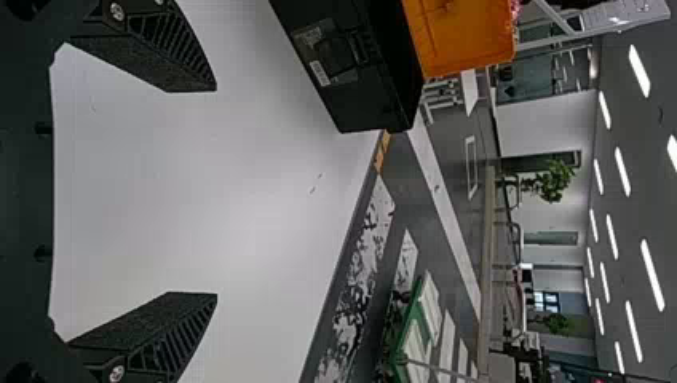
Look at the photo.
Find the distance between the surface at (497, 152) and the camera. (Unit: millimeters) around 10046 mm
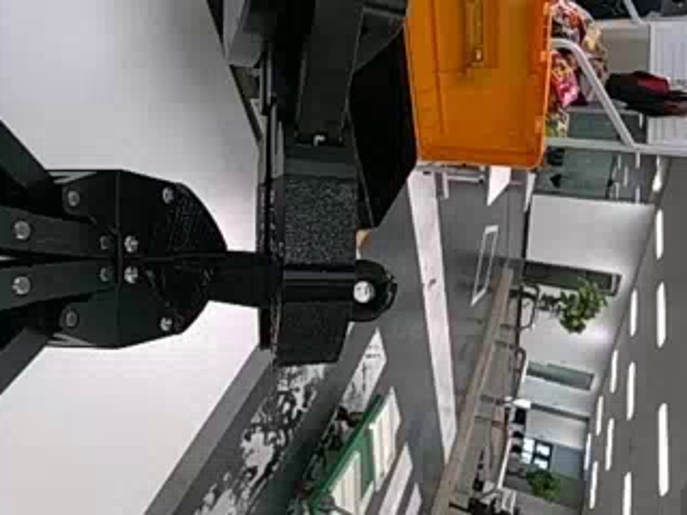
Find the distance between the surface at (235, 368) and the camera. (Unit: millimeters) around 616 mm
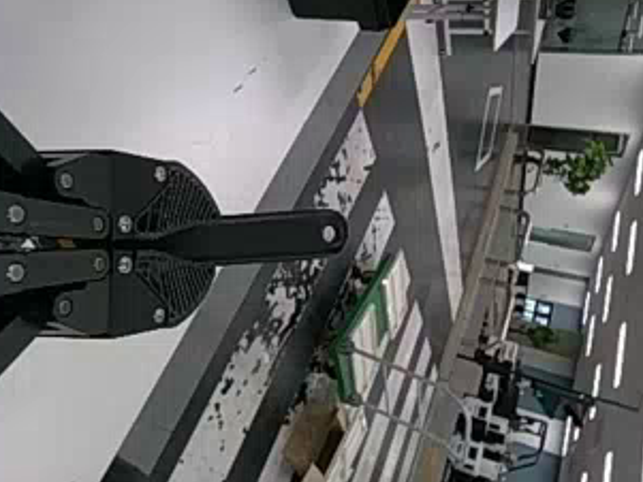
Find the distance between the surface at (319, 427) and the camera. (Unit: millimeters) around 2611 mm
